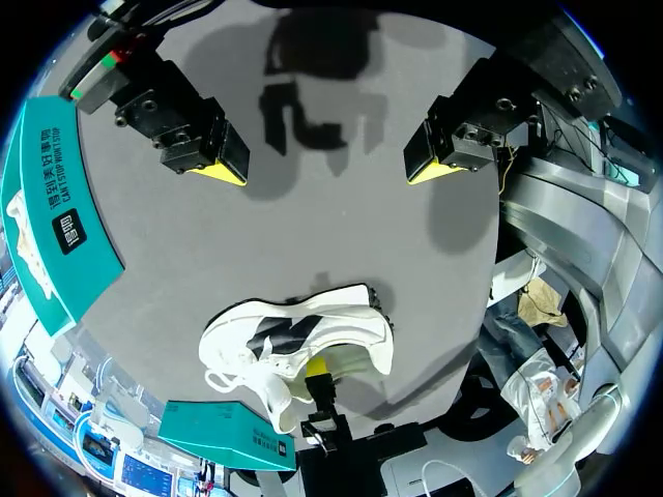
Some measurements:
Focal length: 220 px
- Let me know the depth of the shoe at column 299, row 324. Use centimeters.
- 25.5cm.
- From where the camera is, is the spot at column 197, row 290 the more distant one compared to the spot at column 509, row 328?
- No
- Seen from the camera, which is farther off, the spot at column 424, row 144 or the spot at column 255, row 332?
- The spot at column 255, row 332 is more distant.
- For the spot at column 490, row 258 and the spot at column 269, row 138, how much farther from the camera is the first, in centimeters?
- That's about 11.1cm.
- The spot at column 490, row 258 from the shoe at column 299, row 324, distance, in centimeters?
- Around 34.1cm, point to point.
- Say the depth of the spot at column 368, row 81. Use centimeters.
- Around 18.2cm.
